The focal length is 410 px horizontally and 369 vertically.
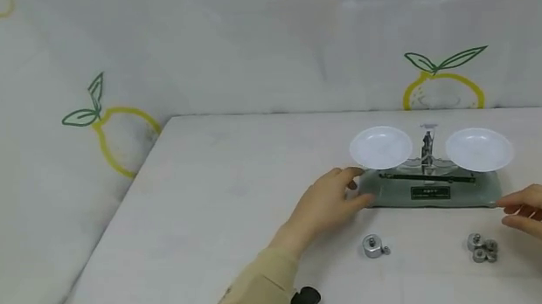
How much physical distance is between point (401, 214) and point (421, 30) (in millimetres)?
284

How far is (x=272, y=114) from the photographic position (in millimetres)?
779

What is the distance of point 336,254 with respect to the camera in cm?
55.4

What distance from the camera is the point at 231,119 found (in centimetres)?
79.9

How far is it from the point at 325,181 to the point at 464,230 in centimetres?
19.6

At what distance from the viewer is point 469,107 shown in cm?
64.2

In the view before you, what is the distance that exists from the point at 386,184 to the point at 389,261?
11.5cm

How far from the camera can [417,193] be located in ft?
1.810

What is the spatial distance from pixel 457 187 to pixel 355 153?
0.496 feet

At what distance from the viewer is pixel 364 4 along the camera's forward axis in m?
0.504

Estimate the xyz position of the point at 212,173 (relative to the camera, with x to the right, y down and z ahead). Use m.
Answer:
(-0.098, 0.039, 0.736)

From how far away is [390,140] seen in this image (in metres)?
0.528

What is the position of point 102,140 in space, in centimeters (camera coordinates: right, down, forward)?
(-26.7, -2.3, 70.9)

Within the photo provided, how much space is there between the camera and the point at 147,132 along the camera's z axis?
2.650ft

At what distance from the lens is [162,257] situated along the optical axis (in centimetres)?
65.2

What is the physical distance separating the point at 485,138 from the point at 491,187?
0.260 ft

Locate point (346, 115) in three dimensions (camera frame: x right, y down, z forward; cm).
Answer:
(13.9, -7.3, 73.0)
